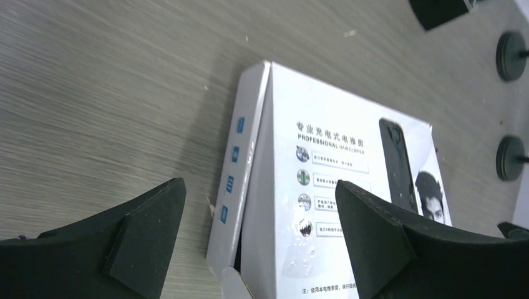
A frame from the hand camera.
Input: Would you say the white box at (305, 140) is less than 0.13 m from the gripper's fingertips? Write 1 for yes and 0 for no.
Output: 1
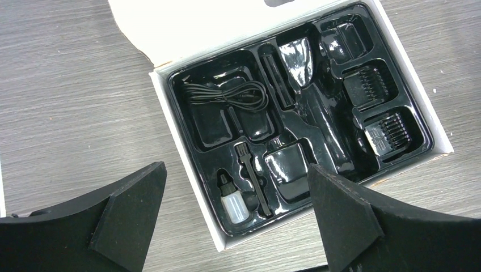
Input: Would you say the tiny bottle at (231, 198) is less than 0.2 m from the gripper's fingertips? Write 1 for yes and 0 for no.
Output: 1
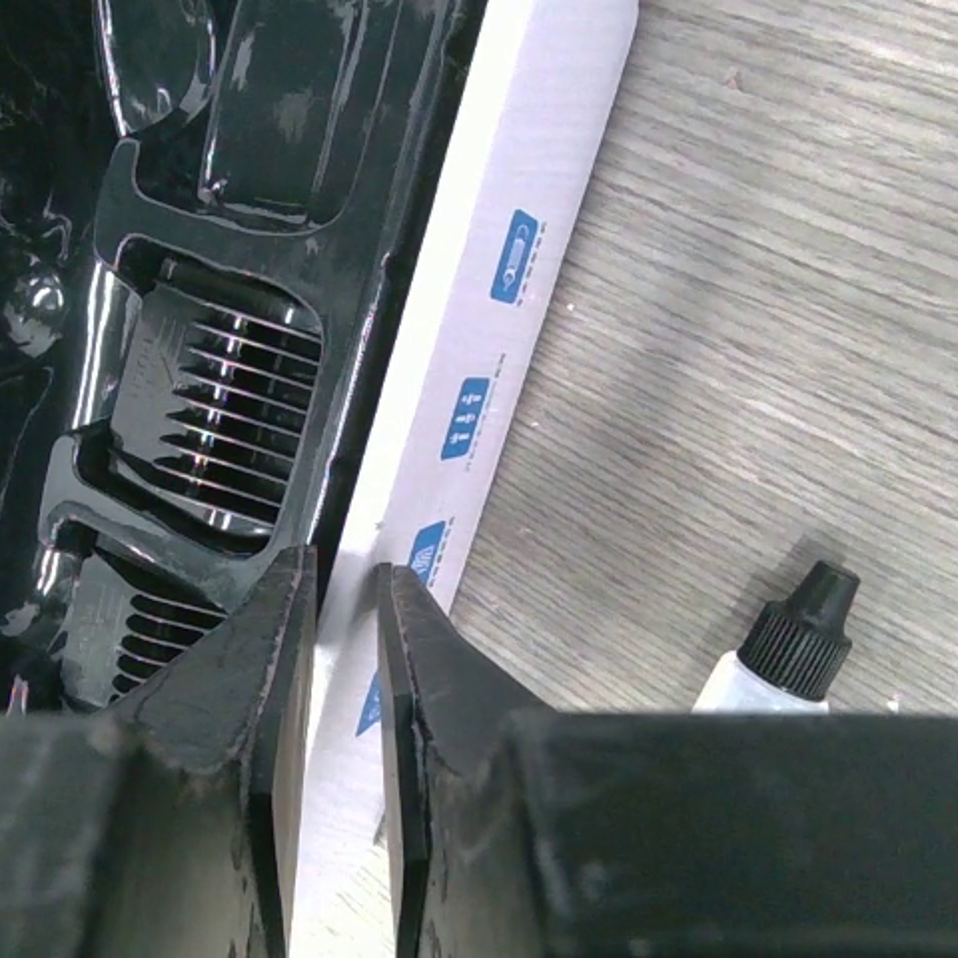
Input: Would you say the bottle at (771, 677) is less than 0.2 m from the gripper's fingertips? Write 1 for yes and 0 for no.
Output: 1
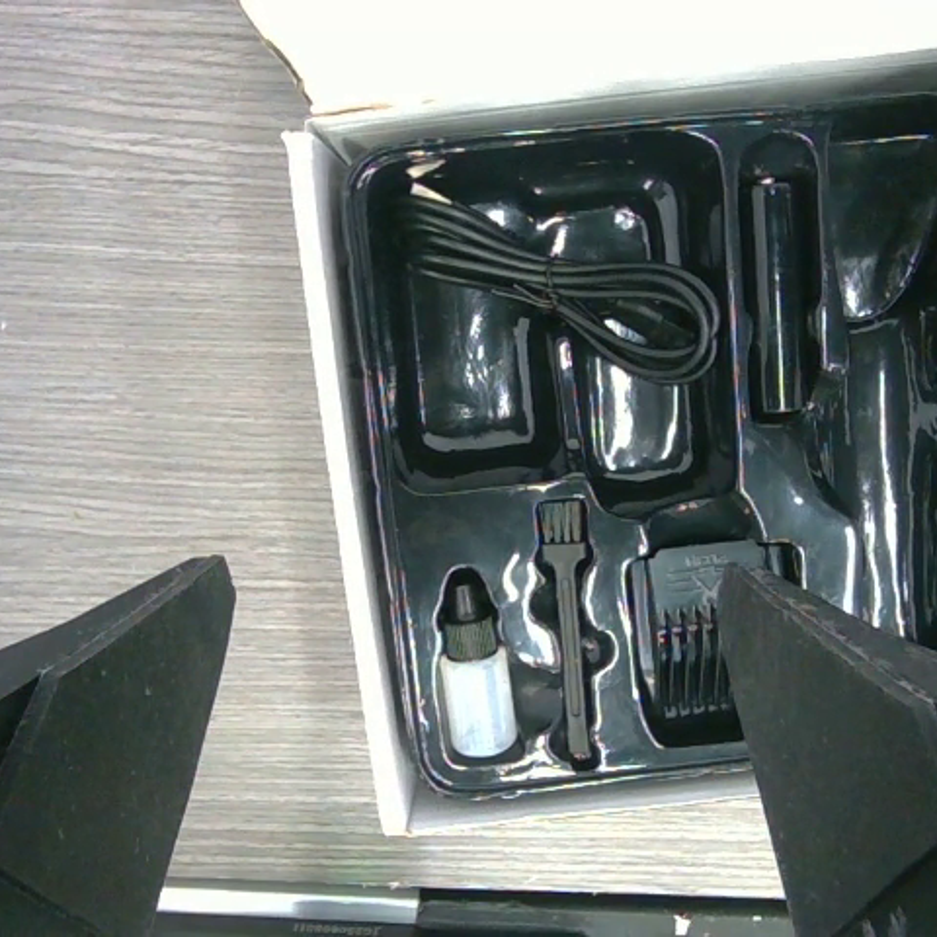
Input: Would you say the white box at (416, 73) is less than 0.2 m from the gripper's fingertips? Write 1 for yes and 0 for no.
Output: 1
